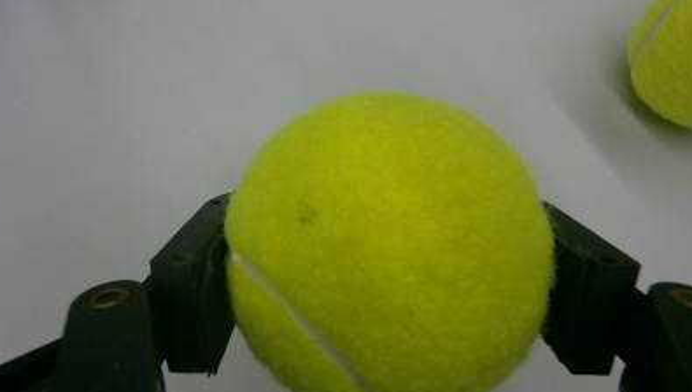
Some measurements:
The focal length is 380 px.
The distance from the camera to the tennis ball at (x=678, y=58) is 14 cm.
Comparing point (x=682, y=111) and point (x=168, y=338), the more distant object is point (x=682, y=111).
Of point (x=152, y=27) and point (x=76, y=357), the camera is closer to point (x=76, y=357).
